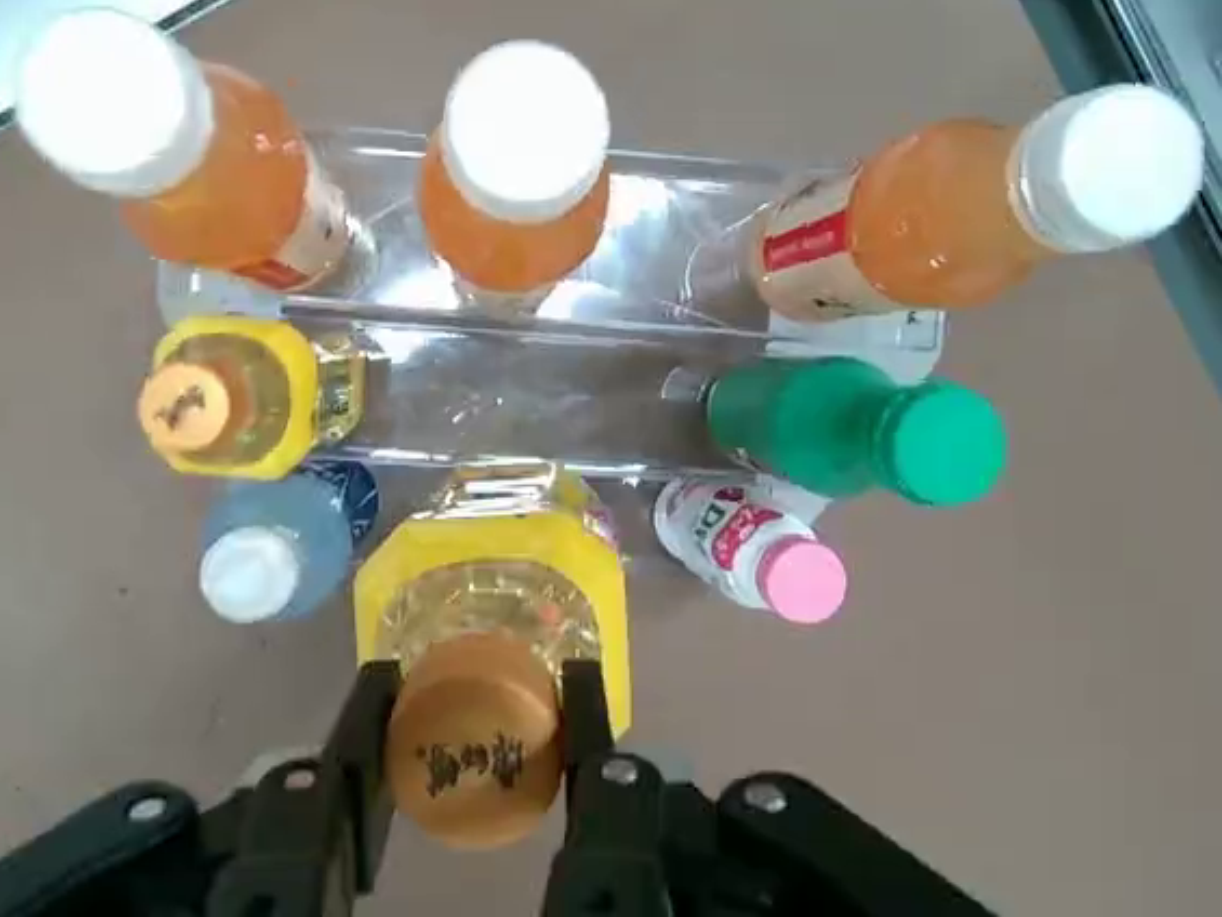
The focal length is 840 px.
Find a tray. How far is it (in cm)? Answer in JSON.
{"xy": [589, 381], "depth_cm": 53.8}
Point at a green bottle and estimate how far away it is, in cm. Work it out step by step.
Location: (829, 424)
Edge pixels: (850, 493), (861, 362)
Size in the image = √((861 − 850)² + (493 − 362)²) = 131 px
Physical size ≈ 5.8 cm
Distance = focal length × physical size ÷ size in the image = 840 × 5.8 ÷ 131 = 37.2 cm
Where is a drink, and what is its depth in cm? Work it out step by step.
Location: (946, 219)
Edge pixels: (945, 122), (1008, 286)
Size in the image = √((1008 − 945)² + (286 − 122)²) = 176 px
Physical size ≈ 5.7 cm
Distance = focal length × physical size ÷ size in the image = 840 × 5.7 ÷ 176 = 27.2 cm
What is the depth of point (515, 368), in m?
0.534
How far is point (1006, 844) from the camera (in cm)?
62.3
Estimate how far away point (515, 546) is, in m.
0.180
